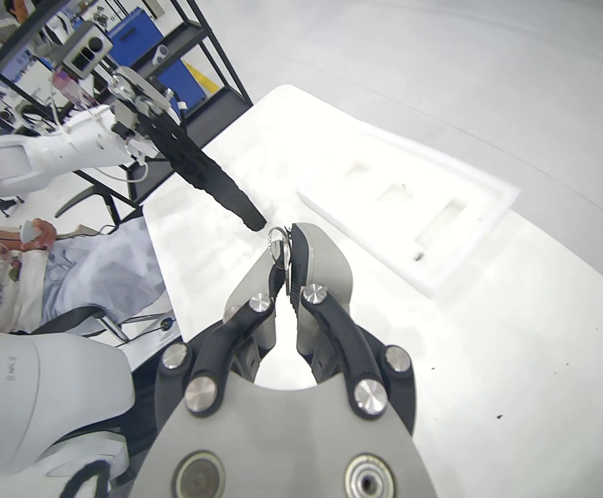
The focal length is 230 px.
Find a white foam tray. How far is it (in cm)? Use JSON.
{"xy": [409, 203], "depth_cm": 36.9}
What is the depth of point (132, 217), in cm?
94.4
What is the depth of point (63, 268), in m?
0.698
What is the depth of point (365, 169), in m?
0.423
